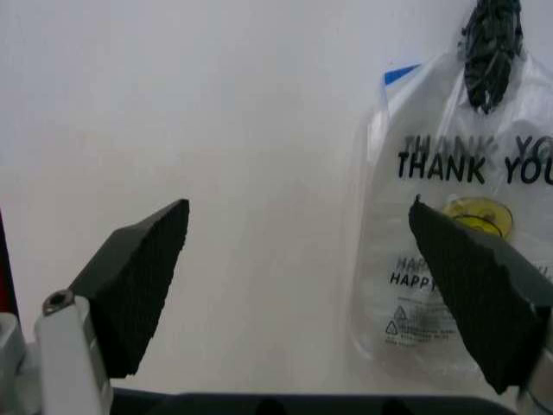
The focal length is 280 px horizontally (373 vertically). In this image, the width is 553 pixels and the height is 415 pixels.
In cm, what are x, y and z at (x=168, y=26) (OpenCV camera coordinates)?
(-16.3, -20.8, 42.1)

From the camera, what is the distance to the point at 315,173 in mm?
459

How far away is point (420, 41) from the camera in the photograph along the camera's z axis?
41.1cm

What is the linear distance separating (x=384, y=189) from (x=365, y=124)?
83 millimetres

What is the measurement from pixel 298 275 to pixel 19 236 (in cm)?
51.2

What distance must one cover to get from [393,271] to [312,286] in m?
0.14

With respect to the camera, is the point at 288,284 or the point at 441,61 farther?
the point at 288,284

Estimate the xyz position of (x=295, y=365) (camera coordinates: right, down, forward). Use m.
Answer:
(0.038, 0.223, 0.534)

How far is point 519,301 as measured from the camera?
0.239 ft

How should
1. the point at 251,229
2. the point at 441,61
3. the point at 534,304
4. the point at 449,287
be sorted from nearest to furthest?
the point at 534,304 < the point at 449,287 < the point at 441,61 < the point at 251,229

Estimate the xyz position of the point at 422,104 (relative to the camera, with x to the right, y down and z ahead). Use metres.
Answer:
(0.212, -0.114, 0.404)

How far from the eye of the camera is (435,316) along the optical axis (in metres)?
0.44

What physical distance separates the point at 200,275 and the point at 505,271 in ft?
1.56

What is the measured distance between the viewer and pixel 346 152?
450 mm

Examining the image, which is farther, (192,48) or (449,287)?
(192,48)

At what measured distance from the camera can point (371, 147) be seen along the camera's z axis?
41.1 cm

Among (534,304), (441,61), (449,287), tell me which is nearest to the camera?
(534,304)

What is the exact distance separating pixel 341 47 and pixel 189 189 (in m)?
0.29

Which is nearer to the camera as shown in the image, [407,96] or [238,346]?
[407,96]

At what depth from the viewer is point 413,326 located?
1.474 feet

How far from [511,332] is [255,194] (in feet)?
1.34

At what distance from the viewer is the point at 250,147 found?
17.87 inches

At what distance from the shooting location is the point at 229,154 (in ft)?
1.50
